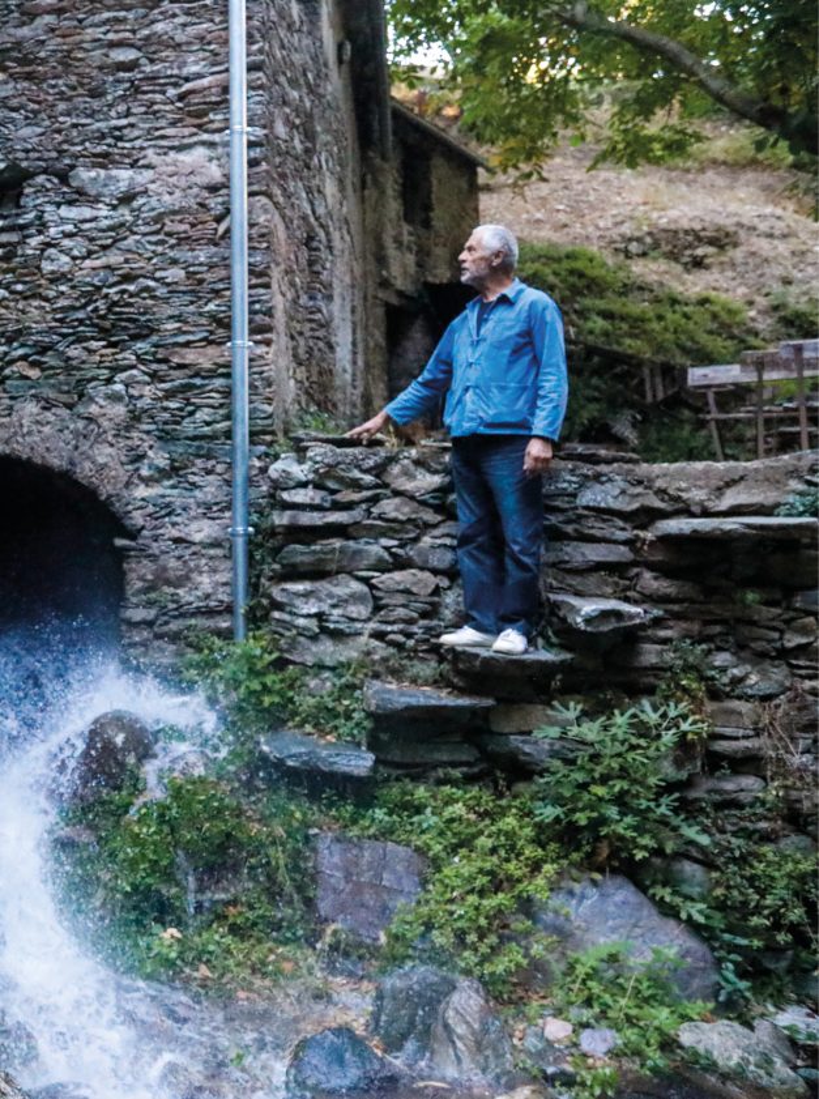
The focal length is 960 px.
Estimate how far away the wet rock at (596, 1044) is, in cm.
402.3
